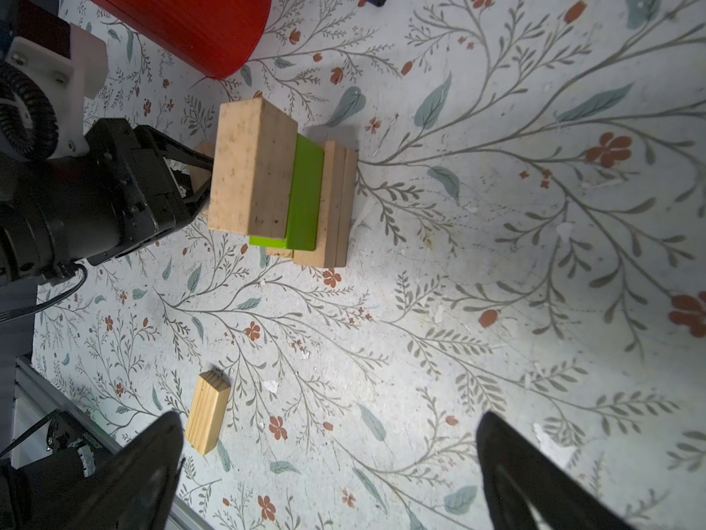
Query: Pushing a blind up over this picture from the bottom, which disappears first: the lime green block near (302, 216) or the grooved pale block near (211, 387)?
Result: The grooved pale block.
Query: In the OpenGL convention, where the camera looks down the negative z axis, which object has a z value nearer to zero, the grooved pale block near (211, 387) or the lime green block near (302, 216)?
Result: The lime green block.
